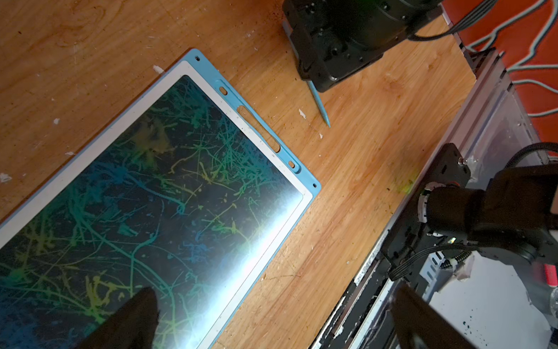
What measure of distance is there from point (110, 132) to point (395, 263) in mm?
352

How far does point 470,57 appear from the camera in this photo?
428 millimetres

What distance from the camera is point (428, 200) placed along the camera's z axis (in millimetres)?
330

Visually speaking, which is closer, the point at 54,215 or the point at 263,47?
the point at 54,215

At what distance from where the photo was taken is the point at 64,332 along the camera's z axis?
0.601 feet

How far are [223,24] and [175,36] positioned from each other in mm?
48

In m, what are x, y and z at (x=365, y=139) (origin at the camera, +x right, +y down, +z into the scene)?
(0.111, -0.043, 0.307)

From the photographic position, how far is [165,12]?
0.210 m

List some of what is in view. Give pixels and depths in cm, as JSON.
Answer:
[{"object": "stylus", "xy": [319, 105], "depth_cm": 27.6}]

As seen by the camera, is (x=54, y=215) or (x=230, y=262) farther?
(x=230, y=262)

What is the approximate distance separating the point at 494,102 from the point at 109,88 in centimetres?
57.3

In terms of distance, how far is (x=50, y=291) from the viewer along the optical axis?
0.179 meters

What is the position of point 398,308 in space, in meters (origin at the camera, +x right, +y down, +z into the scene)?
(0.045, 0.048, 0.094)

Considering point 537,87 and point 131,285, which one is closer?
point 131,285

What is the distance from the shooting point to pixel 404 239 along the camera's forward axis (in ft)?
1.081

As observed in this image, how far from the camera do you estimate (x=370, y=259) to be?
0.316m

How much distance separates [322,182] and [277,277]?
0.362ft

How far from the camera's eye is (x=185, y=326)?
219 mm
